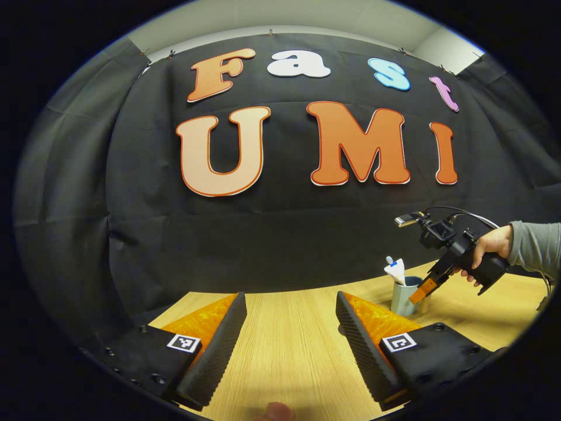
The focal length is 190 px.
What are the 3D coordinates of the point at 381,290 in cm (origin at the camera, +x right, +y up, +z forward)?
(36.4, -33.0, 54.5)

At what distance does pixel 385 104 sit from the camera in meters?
0.518

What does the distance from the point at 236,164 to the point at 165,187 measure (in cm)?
28.1

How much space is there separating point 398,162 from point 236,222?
617mm

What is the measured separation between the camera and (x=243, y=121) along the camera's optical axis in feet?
1.726

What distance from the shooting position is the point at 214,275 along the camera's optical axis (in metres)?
0.611

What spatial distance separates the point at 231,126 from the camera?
53.7 centimetres

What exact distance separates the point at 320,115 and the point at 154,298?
95.1 cm

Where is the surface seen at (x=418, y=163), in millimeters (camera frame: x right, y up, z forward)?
(536, 214, 563)

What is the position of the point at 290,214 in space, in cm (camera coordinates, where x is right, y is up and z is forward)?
(3.2, -1.5, 57.7)

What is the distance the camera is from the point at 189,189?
0.560 m

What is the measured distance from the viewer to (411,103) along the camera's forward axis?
51.5cm

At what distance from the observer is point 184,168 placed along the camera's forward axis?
0.543 metres

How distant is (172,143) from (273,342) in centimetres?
78.1

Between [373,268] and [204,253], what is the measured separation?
2.070ft

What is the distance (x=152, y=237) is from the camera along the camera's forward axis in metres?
0.540

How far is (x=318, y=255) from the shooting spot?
609mm

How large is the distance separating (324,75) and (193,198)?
0.691 meters
